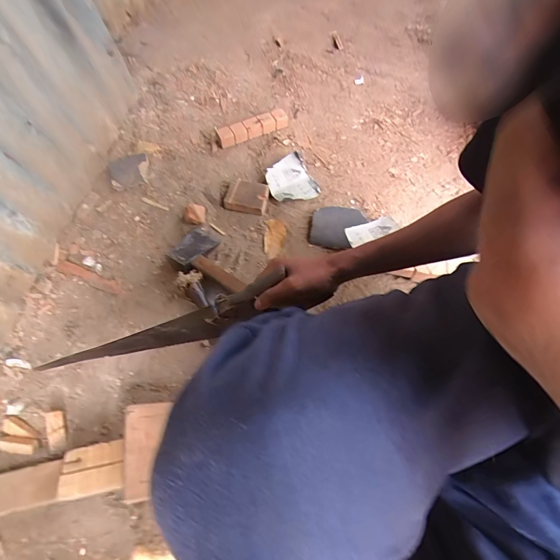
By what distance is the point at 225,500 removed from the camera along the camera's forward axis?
0.388 ft

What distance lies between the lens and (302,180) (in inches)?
31.95

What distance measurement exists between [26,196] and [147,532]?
64.1 cm

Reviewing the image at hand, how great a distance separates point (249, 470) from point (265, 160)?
0.81m

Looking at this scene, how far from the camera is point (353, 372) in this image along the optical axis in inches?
6.08

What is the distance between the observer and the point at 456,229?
1.392 feet

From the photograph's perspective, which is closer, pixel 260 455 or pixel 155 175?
pixel 260 455

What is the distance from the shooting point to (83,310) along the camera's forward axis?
2.210ft

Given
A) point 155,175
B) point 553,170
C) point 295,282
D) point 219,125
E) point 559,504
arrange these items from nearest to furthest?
point 553,170 < point 559,504 < point 295,282 < point 155,175 < point 219,125

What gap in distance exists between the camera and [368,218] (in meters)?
0.75

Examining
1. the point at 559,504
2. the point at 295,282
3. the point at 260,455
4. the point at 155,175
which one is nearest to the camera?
the point at 260,455

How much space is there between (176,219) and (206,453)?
2.377ft

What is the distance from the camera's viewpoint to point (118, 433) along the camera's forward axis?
59.2cm

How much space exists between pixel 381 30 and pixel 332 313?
47.58 inches

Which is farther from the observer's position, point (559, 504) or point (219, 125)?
point (219, 125)

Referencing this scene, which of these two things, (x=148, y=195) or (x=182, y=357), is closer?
(x=182, y=357)

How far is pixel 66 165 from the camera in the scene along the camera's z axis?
711 millimetres

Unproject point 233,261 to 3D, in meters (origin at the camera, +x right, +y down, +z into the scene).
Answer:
(-0.101, -0.042, 0.728)

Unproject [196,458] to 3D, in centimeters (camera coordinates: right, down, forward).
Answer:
(-3.2, 6.9, 12.8)

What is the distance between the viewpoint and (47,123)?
0.66 metres

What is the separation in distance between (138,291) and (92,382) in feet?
0.63

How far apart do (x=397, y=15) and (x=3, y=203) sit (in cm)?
126.3

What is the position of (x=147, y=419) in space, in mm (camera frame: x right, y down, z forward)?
(-198, 208, 497)
